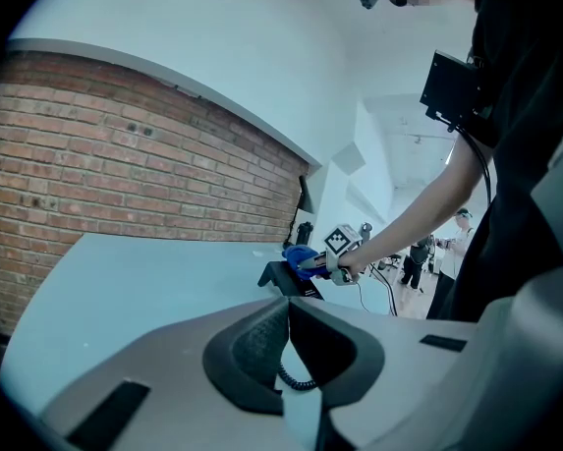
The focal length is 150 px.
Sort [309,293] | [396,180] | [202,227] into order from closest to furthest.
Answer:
[309,293] → [202,227] → [396,180]

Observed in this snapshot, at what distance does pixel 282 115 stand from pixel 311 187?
0.59 meters

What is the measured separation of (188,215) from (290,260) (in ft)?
1.79

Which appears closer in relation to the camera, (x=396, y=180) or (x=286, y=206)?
(x=286, y=206)

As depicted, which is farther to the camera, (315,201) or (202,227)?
(315,201)

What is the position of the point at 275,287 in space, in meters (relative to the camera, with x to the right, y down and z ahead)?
(-0.021, 0.215, 0.493)

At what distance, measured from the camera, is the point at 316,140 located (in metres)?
0.95

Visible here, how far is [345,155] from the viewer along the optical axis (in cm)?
105.1

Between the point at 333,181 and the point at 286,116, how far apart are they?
63.2cm

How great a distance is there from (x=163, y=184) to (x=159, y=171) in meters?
0.06

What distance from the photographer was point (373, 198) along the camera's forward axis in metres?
2.33

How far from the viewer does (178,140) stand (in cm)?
53.3

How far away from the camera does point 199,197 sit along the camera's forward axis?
0.68 metres

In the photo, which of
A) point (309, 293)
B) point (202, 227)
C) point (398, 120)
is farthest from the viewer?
point (398, 120)

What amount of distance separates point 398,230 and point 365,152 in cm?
115.7

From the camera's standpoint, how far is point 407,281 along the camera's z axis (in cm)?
262.5

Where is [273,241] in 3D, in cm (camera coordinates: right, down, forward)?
(-5.9, 11.8, 110.3)

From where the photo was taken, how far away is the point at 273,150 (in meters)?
0.91

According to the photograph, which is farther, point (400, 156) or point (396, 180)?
point (396, 180)

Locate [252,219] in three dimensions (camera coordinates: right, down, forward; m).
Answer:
(-0.186, -0.037, 0.926)

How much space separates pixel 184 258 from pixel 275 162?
0.77 m

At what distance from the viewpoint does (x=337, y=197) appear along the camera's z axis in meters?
1.24

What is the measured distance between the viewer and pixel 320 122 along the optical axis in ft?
3.05
